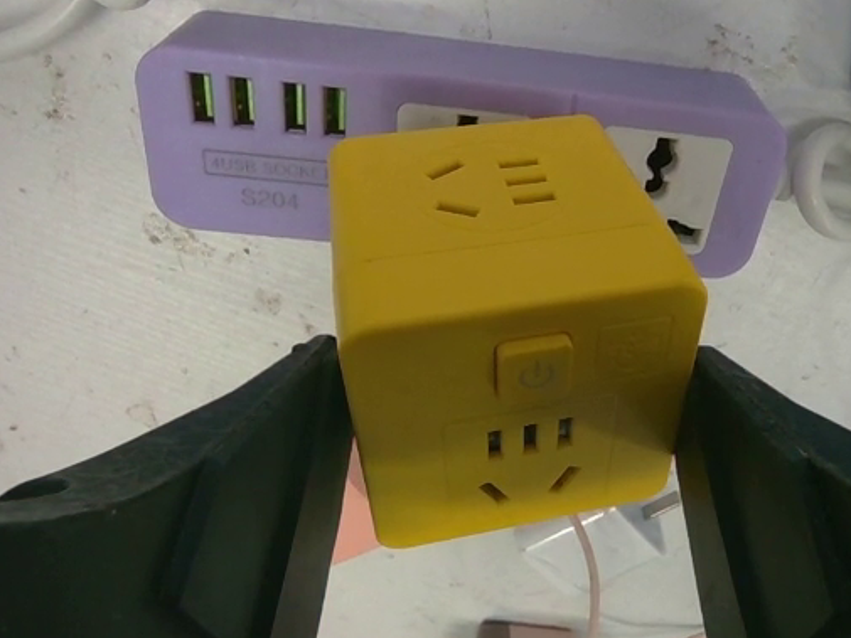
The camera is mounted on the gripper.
Input: For someone facing the camera, would it be right to tell them the yellow cube socket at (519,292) is on their right compared to the purple power strip?
Output: no
Input: Tearing strips off a print of this image starting at its top, which of the yellow cube socket or the purple power strip is torn away first?
Output: the purple power strip
Input: If someone at the camera is told to take the leftmost of the two, which do they pick, the yellow cube socket or the purple power strip?
Output: the purple power strip
